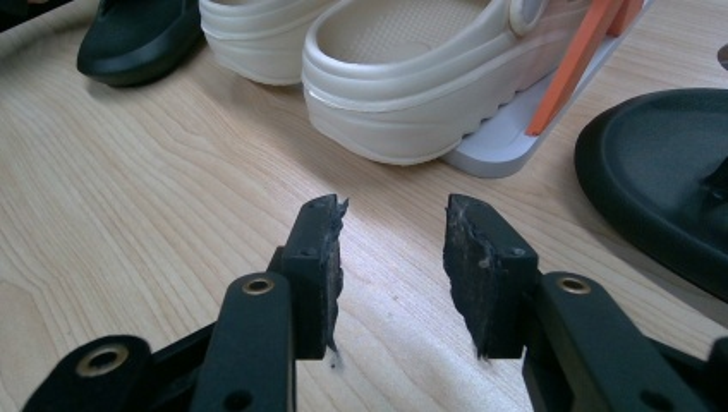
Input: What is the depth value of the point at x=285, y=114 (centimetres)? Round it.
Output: I'd say 25cm.
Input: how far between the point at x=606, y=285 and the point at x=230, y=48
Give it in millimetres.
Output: Approximately 228mm.
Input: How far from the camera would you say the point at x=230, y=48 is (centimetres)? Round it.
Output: Around 22cm.
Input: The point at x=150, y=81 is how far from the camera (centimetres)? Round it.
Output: Maybe 29cm.
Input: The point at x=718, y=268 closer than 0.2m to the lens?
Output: Yes.
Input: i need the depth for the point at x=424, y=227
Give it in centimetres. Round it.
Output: 18cm, roughly.
